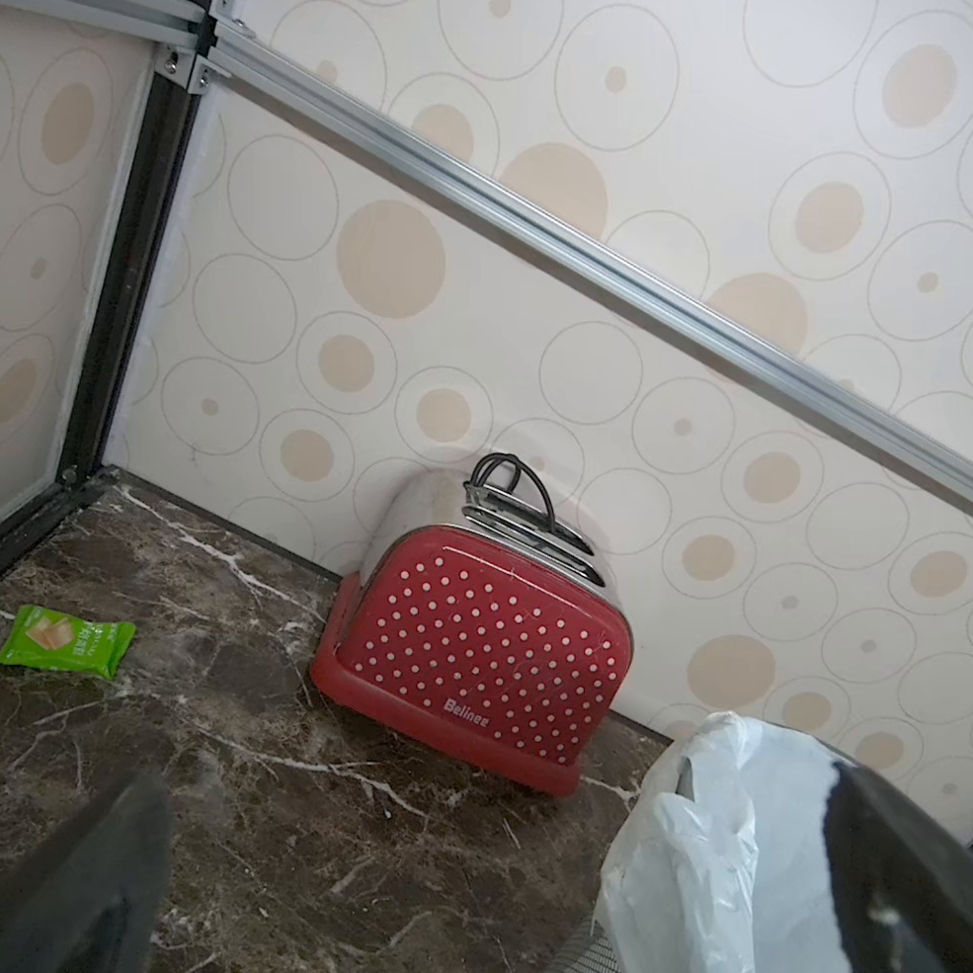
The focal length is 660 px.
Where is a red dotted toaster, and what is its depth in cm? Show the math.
Location: (478, 642)
Opposite edges: (366, 555), (627, 668)
Size in pixels = sqrt((627 - 366)^2 + (668 - 555)^2) = 284 px
Real size ≈ 25.2 cm
Distance from the camera = focal length * real size / size in pixels = 660 * 25.2 / 284 = 58.6 cm
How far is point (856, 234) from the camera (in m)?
0.60
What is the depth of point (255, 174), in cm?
61.3
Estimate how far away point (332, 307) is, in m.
0.66
